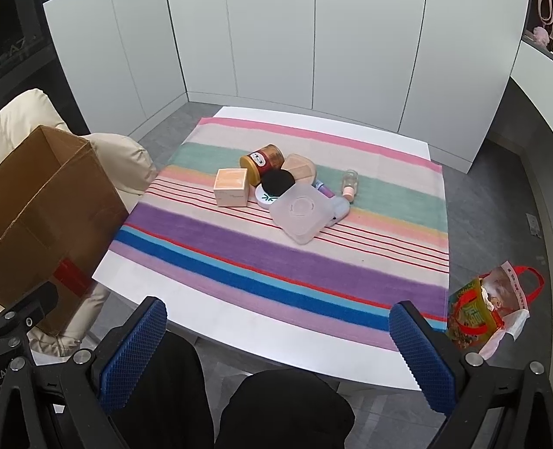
Operator: What's the as-the-crow-flies distance from the spot at <266, 256> to the spot at <243, 72>, in m? Just the number.
Robot: 1.303
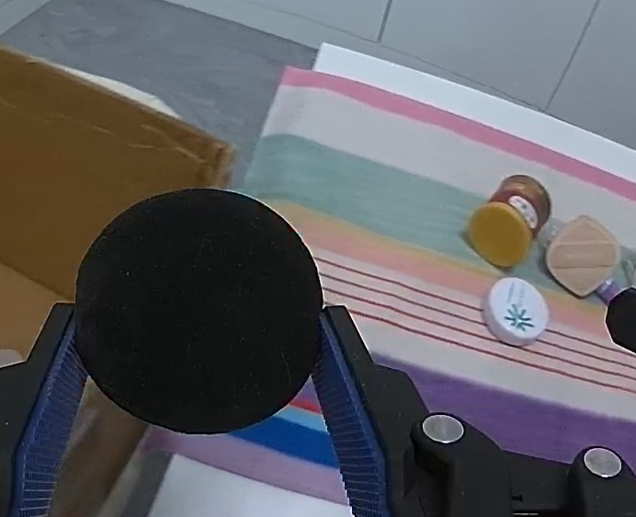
Operator: What's the as-the-crow-flies distance from the spot at <476, 46> to the spot at <601, 250>, in m? Just the number.
Robot: 0.972
